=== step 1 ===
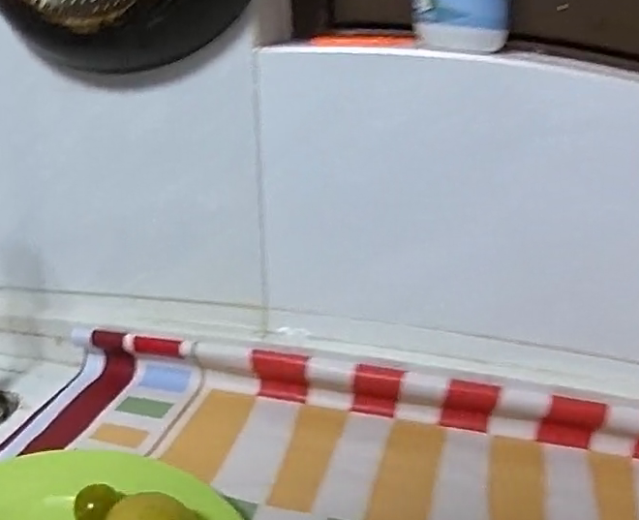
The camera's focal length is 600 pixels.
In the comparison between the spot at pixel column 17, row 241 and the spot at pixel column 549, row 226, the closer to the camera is the spot at pixel column 549, row 226.
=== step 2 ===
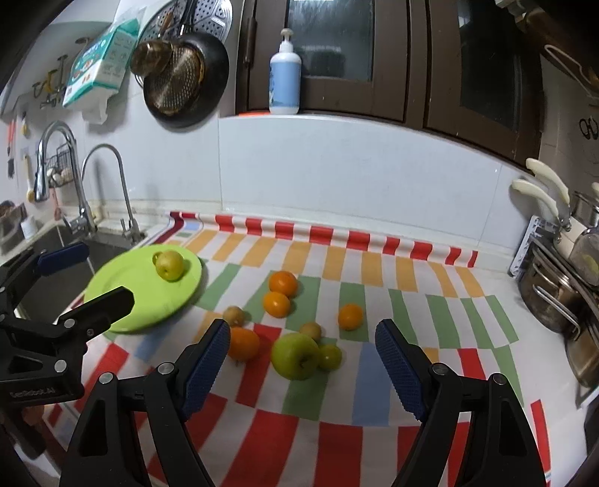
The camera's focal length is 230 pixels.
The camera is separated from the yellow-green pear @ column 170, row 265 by 31 centimetres.
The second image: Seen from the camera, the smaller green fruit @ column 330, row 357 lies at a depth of 23 centimetres.
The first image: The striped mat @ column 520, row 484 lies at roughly 34 centimetres from the camera.
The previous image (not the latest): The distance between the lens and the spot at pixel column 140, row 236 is 44 centimetres.
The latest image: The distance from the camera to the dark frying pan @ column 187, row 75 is 29 centimetres.
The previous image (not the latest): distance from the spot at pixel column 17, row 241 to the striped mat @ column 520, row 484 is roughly 44 centimetres
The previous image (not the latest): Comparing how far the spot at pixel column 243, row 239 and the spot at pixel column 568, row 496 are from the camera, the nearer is the spot at pixel column 568, row 496.
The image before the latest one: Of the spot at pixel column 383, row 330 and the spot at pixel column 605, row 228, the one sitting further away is the spot at pixel column 383, row 330.
